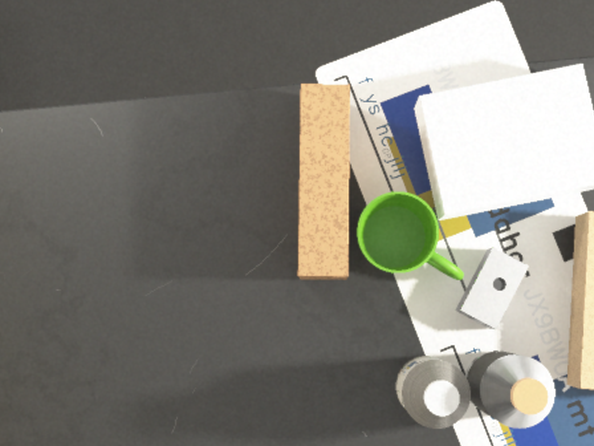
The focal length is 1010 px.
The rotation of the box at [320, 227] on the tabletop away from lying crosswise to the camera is 89°.
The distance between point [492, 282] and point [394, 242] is 4 inches.
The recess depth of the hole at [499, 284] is 1 inch.
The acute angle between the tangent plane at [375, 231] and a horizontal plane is 0°.
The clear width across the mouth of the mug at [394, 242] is 3 inches.
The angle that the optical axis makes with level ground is 85°.
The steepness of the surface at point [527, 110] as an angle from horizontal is 0°.
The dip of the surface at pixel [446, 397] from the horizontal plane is 0°.
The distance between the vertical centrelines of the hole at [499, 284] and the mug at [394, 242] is 4 inches.
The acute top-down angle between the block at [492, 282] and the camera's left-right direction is 62°.
